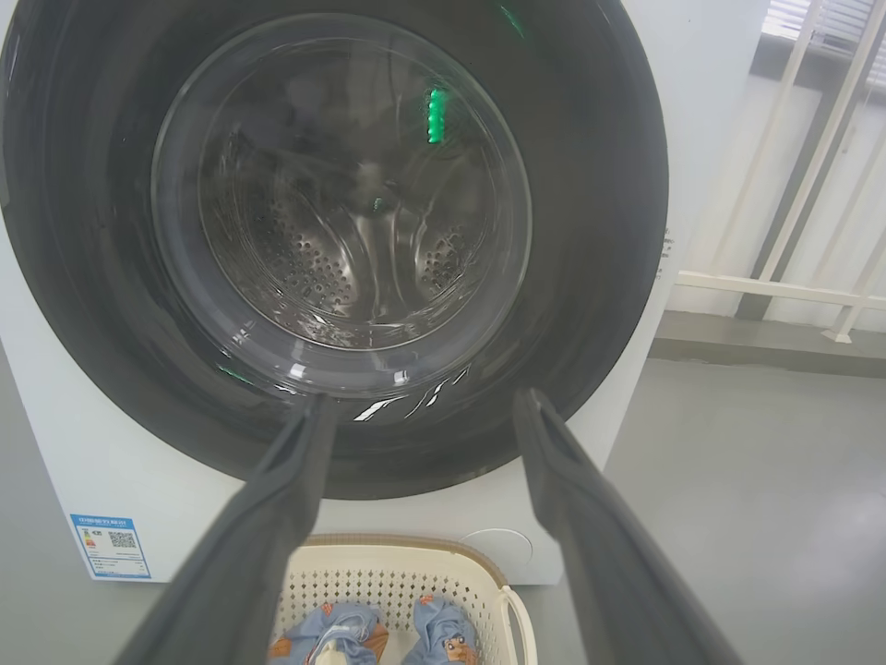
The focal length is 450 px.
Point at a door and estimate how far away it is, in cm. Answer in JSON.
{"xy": [585, 232], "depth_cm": 34.4}
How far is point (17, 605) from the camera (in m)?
0.511
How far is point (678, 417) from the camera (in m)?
1.088
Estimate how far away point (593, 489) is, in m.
0.072
